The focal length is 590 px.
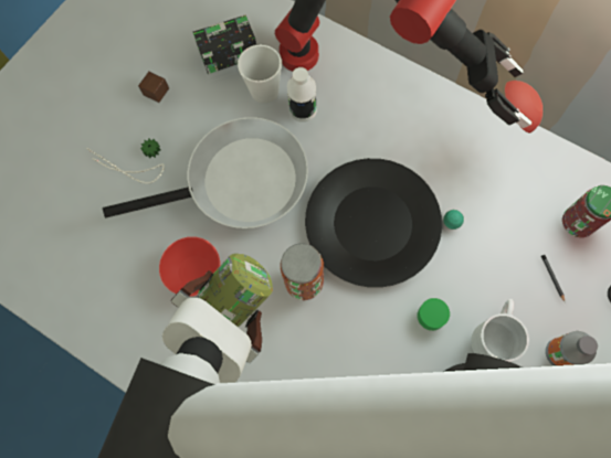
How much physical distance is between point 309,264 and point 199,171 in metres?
0.347

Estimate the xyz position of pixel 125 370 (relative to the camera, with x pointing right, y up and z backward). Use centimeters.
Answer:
(-33.3, -26.1, -109.7)

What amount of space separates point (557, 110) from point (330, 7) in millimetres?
695

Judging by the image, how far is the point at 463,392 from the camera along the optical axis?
45.0cm

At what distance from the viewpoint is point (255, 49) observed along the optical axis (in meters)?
1.191

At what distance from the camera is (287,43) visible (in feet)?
3.940

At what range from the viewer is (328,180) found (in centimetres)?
118.1

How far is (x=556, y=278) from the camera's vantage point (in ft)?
3.644

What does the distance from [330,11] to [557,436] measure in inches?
59.70

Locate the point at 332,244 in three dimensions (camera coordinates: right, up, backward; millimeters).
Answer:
(52, -30, -1148)

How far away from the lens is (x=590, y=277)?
111.8 cm

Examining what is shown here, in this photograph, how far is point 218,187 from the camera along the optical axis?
3.938 feet

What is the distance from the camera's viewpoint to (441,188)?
118.6 cm

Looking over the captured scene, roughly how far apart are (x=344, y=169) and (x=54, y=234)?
595mm

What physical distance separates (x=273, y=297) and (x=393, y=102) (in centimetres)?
49.1

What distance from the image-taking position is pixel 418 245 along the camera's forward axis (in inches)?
44.87

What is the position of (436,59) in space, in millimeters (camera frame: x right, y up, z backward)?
(365, 473, -1614)
